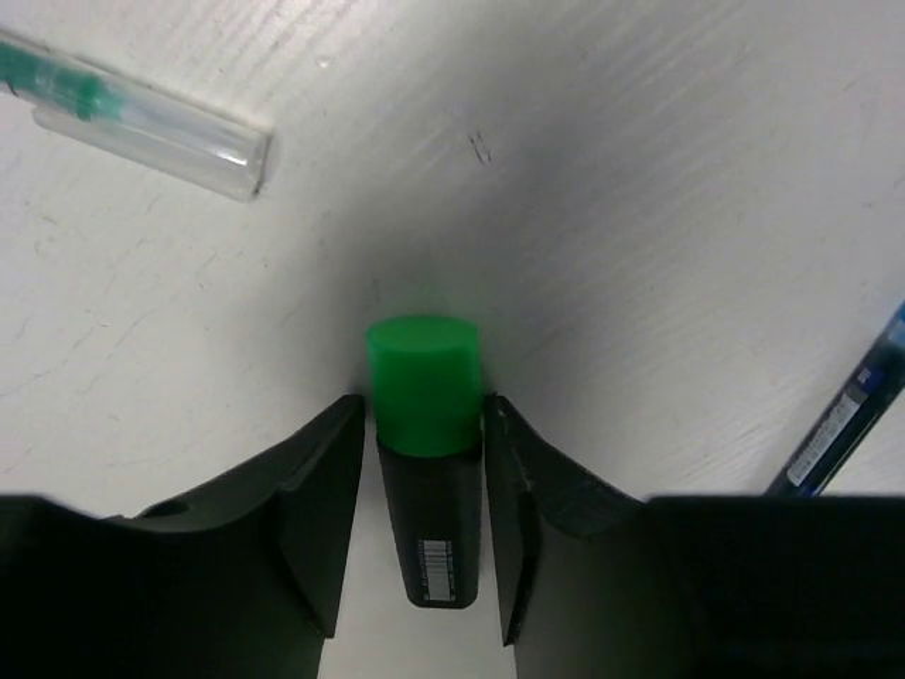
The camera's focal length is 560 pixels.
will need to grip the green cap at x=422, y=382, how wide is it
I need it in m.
I'd say 0.027 m.

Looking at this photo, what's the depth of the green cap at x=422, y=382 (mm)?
Depth: 127 mm.

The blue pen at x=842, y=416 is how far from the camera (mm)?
Estimated at 145 mm.

